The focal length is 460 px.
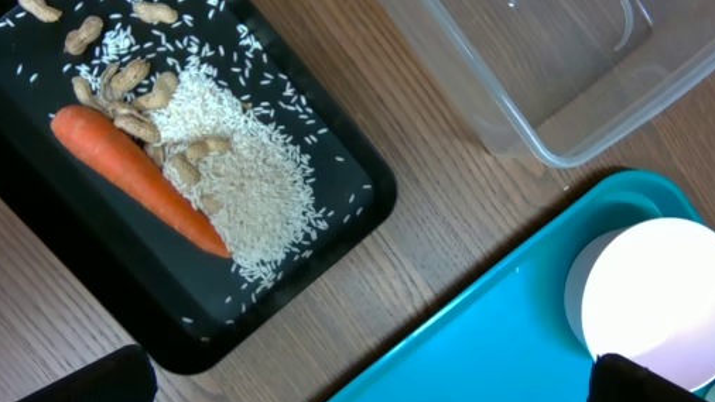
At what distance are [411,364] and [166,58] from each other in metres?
0.271

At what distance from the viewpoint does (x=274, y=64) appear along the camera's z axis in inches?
12.42

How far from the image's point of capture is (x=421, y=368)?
0.328m

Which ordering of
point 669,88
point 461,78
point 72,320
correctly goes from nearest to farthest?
point 669,88 < point 461,78 < point 72,320

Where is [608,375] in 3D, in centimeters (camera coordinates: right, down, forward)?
(4.9, 3.4, 8.7)

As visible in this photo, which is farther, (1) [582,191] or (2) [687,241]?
(1) [582,191]

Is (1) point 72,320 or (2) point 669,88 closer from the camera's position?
(2) point 669,88

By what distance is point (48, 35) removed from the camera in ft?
1.002

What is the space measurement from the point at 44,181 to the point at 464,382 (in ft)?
1.053

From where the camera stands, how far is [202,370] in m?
0.285

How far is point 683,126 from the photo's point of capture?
0.340m

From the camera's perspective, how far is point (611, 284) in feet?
1.048

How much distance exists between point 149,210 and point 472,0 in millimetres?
267

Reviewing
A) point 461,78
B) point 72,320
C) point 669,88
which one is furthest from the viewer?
point 72,320

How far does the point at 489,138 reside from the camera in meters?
0.318

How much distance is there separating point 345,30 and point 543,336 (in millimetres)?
264

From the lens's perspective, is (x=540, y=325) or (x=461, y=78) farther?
(x=540, y=325)

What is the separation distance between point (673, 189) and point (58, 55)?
0.437 metres

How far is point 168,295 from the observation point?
1.036 ft

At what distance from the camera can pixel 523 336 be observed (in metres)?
0.332

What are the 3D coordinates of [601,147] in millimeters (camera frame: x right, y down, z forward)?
(127, -28, 234)

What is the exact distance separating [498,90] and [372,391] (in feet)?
0.734

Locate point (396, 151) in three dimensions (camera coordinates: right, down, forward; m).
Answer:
(0.028, -0.035, 0.326)
